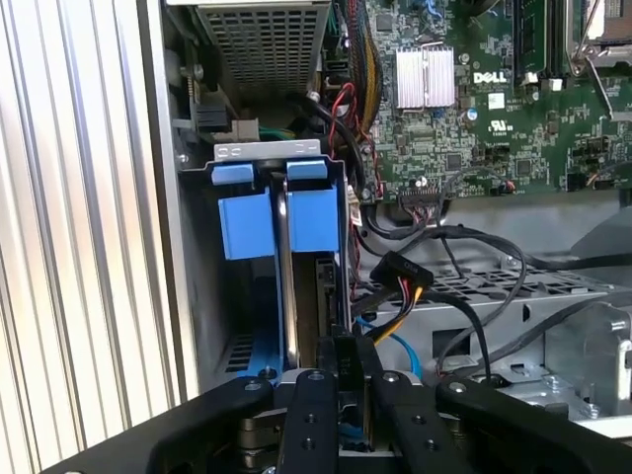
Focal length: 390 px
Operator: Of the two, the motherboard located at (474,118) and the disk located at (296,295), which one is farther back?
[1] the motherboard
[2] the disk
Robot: 1
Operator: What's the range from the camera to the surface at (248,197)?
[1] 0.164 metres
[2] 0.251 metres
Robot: 1
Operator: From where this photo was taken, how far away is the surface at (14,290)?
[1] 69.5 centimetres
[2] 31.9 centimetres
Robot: 2
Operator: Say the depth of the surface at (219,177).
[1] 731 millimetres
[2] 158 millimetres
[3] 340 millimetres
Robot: 2
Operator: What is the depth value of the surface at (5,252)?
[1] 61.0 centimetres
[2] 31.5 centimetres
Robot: 2
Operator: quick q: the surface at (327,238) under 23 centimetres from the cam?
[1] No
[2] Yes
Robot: 2
